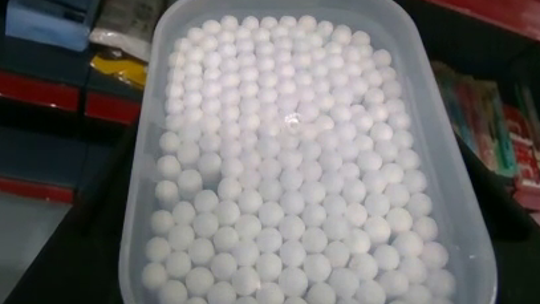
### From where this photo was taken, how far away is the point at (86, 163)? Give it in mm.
1032 mm or so.

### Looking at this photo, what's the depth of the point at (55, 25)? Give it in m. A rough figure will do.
I'd say 0.64 m.

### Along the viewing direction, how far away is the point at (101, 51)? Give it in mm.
I'd estimate 687 mm.

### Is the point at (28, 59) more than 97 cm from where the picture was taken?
No.

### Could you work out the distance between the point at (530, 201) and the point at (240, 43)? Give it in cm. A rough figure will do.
Best guess: 101 cm.

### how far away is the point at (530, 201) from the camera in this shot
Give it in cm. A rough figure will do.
Approximately 96 cm.

